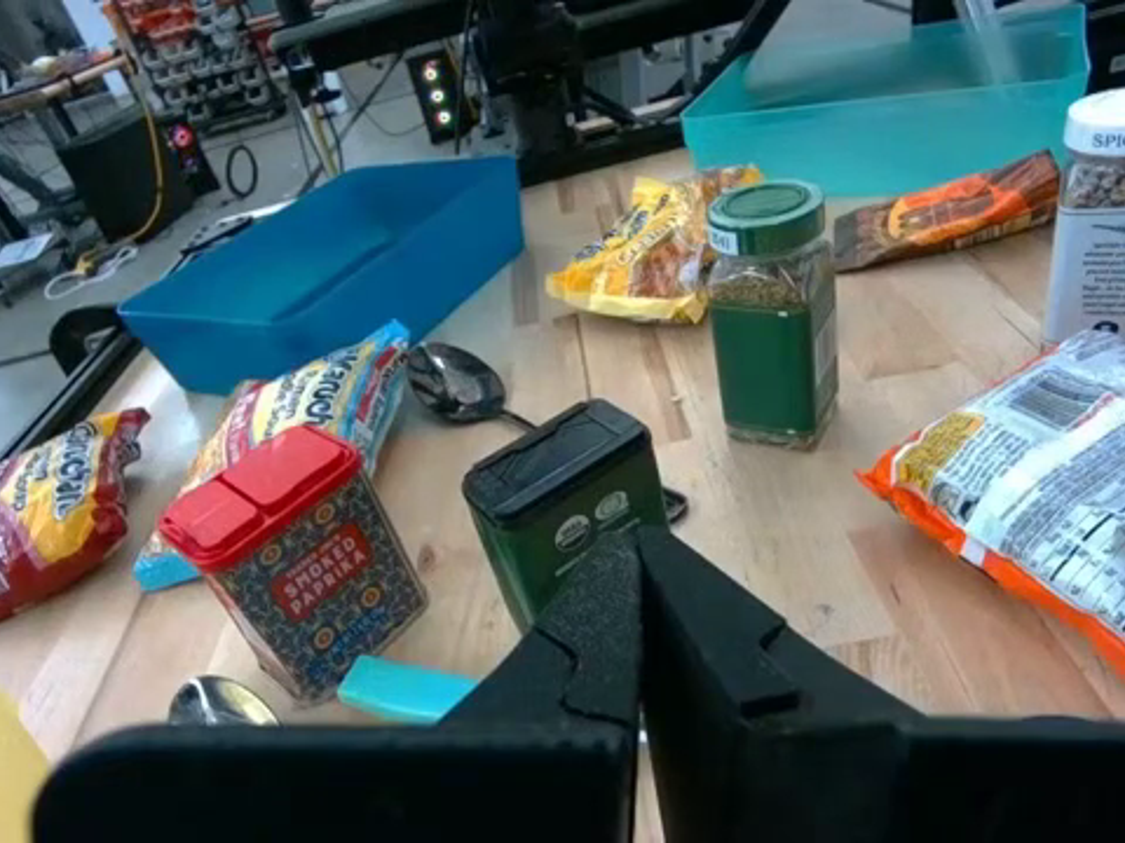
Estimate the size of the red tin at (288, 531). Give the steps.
Real size ≈ 8.9 cm
Opposite edges: (234, 464), (381, 647)
Size in the image = √((381 - 234)² + (647 - 464)²) = 235 px
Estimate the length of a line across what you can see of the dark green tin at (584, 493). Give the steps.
Real size ≈ 6.1 cm
Opposite edges: (488, 554), (653, 451)
Size in the image = √((653 - 488)² + (554 - 451)²) = 195 px
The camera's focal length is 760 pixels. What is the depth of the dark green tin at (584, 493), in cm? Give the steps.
Depth = focal length · real size / size in the image = 760 · 6.1 / 195 = 23.8 cm
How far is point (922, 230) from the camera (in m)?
0.444
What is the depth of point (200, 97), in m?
4.003
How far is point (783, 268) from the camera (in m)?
0.286
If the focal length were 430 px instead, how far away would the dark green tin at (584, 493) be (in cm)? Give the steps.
Depth = focal length · real size / size in the image = 430 · 6.1 / 195 = 13.5 cm
